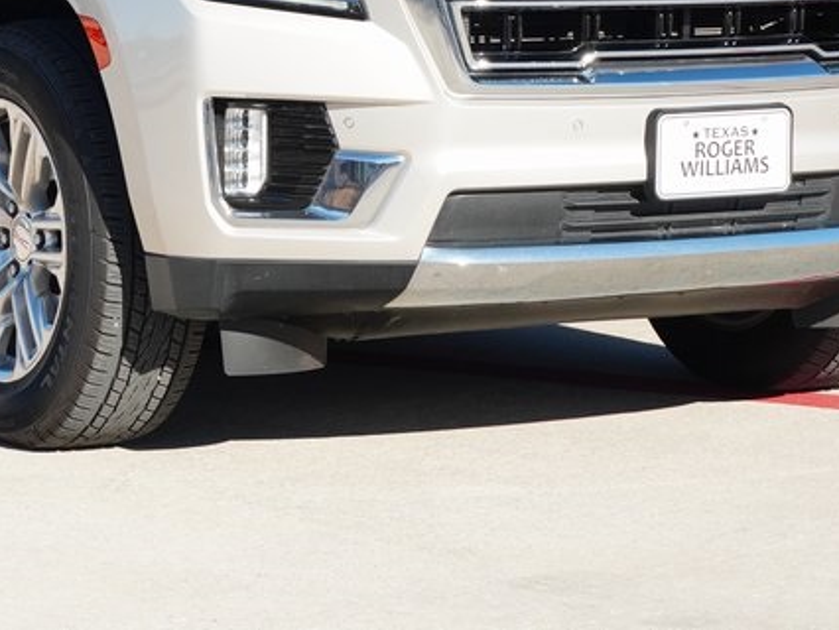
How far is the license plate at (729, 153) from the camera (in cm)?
739.9
